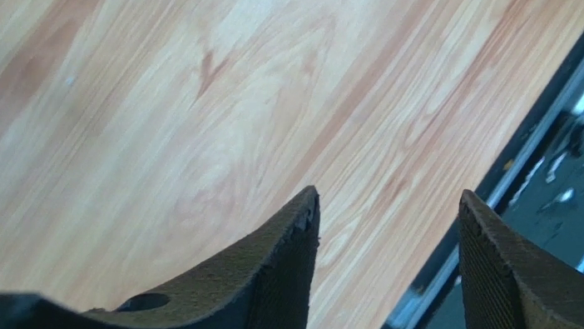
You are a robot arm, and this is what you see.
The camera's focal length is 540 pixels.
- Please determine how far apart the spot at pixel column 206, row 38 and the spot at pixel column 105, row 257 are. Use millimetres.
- About 122 millimetres.
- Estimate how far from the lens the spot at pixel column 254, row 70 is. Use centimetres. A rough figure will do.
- Around 29 centimetres.
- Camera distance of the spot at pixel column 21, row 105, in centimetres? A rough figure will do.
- 26 centimetres or so.
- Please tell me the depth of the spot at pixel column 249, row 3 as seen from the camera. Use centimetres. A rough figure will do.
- I'd say 27 centimetres.
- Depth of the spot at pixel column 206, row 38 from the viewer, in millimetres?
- It's 271 millimetres away.
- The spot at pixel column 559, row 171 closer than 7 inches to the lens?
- No
